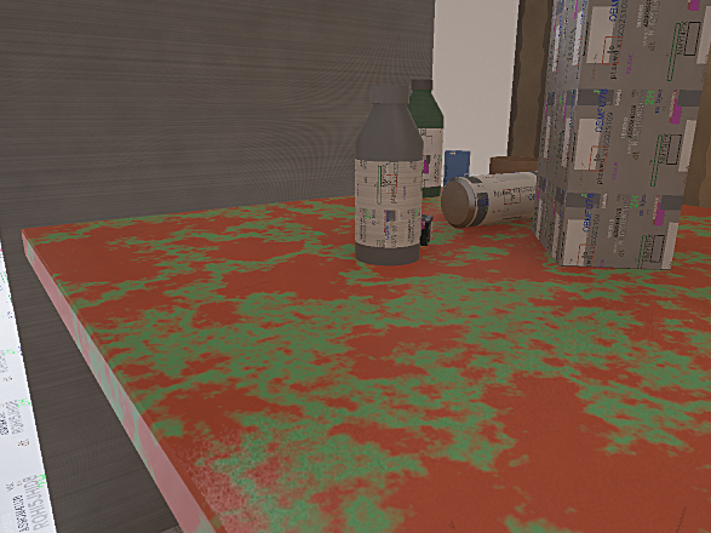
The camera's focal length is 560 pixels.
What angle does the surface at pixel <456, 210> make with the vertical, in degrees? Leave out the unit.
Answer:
0
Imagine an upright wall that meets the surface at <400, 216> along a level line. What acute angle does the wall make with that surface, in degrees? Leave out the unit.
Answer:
0
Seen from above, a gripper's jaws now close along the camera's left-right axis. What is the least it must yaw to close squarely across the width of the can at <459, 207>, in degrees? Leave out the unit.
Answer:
59
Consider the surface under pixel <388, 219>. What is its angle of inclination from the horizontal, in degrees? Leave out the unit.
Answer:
90
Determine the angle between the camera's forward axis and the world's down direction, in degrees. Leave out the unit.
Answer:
74
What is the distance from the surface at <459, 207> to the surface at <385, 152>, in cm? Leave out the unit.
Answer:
17.4
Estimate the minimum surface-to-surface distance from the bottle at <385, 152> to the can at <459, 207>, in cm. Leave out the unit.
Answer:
10.4
